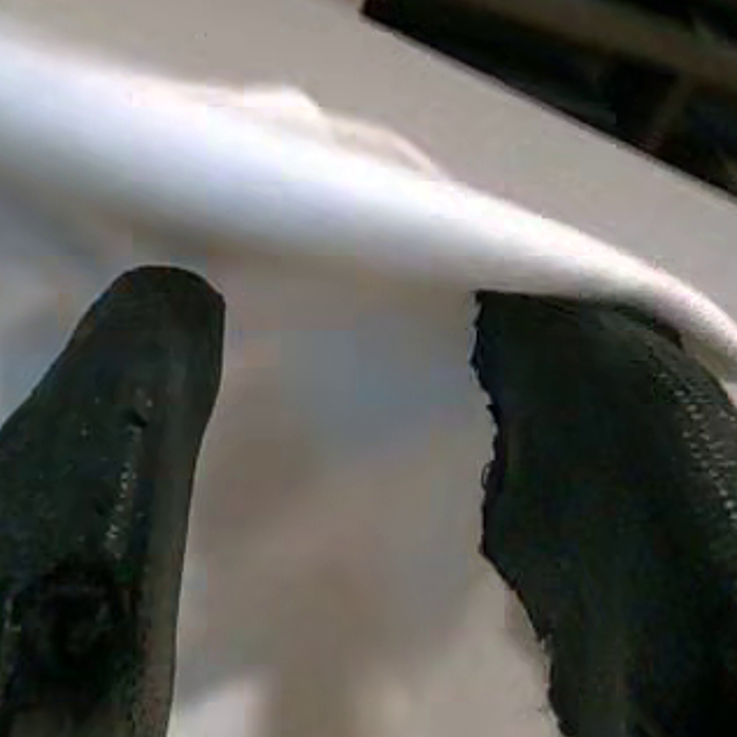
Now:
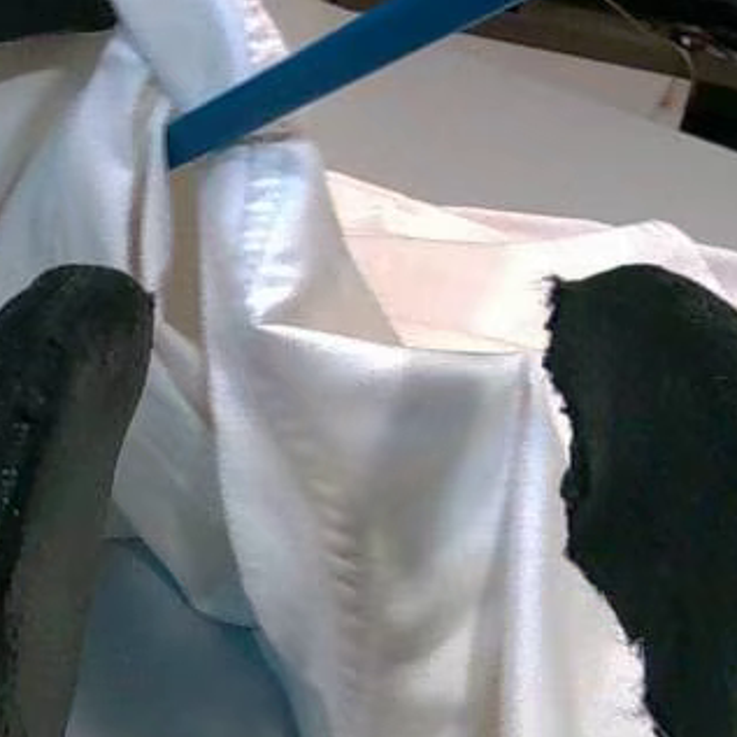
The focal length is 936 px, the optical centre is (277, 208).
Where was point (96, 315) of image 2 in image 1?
on the gripper
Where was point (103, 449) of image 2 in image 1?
on the gripper
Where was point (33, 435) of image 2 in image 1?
on the gripper
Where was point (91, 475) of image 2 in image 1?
on the gripper
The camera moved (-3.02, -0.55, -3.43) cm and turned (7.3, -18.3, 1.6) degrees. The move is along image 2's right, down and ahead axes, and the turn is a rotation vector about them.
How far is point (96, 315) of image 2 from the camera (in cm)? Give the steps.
Same point in image 1: it moves with the camera, so can't triangulate
Depth: about 9.3 cm
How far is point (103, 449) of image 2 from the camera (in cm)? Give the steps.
Same point in image 1: it moves with the camera, so can't triangulate
Depth: about 8.7 cm
